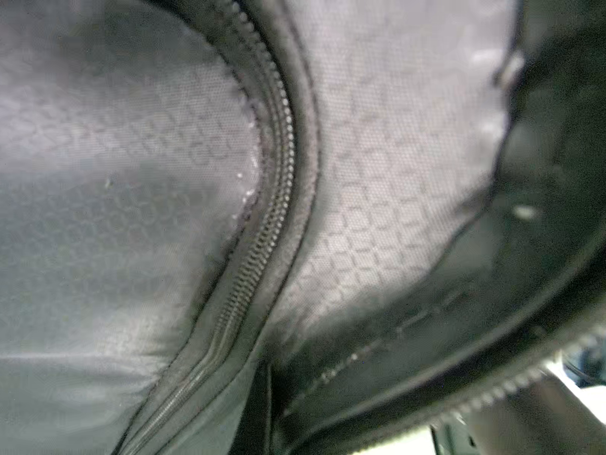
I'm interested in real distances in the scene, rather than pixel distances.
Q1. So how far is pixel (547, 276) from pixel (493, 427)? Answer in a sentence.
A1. They're about 14.1cm apart.

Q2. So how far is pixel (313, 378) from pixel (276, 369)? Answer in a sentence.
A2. They're about 1.7cm apart.

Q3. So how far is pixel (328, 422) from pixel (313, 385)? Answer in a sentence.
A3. They're about 1.2cm apart.

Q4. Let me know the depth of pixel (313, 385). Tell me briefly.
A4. 8.7cm, roughly.

